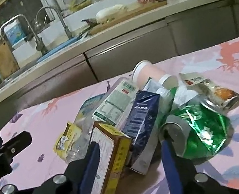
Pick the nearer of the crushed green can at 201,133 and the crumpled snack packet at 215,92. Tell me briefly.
Should be the crushed green can.
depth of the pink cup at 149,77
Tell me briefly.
Roughly 34.9 centimeters from the viewpoint.
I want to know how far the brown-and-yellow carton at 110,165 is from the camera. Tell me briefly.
The depth is 19.5 centimeters.
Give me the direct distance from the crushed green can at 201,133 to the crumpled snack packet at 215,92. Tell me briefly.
Close to 9.3 centimeters.
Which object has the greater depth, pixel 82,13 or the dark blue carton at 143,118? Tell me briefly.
It would be pixel 82,13.
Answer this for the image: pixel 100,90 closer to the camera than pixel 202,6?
Yes.
